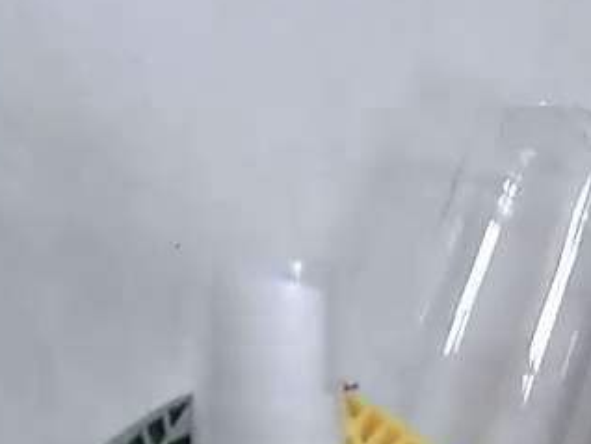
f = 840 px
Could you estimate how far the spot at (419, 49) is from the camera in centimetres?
About 23.4 cm.
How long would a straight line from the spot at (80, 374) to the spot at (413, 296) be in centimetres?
About 8.4 cm.
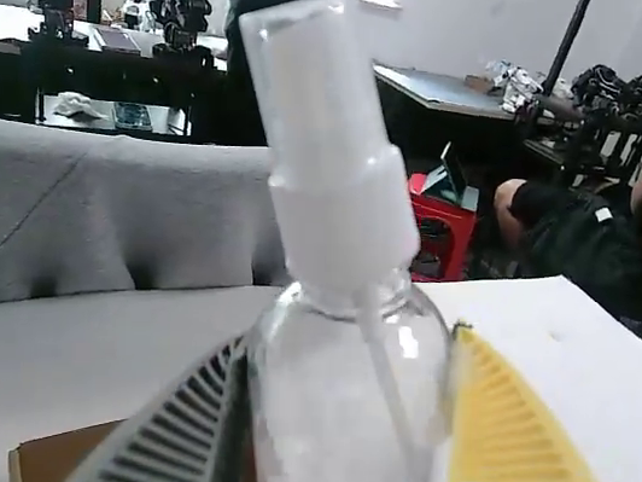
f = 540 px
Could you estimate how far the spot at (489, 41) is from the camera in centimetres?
About 305.4 cm.
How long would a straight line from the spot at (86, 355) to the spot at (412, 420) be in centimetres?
About 45.2 cm.
